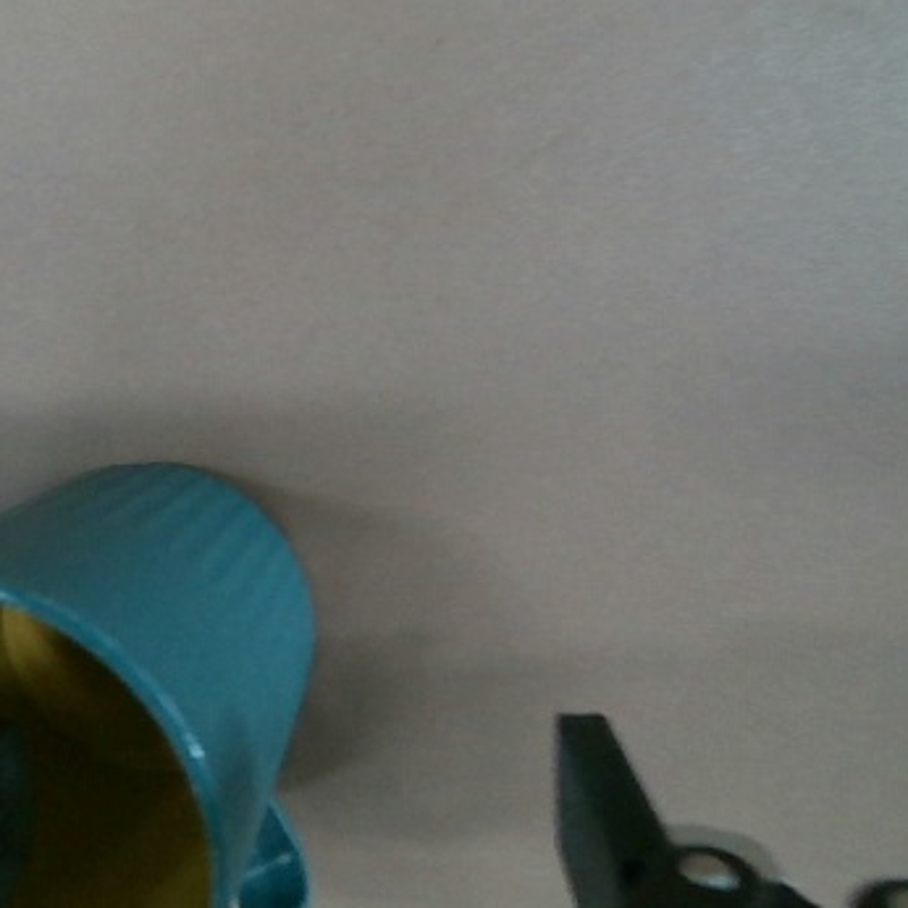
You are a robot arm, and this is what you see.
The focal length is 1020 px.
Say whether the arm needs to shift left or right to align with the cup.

left

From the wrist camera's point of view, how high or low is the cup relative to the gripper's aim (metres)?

up by 0.028

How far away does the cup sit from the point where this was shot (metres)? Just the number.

0.143

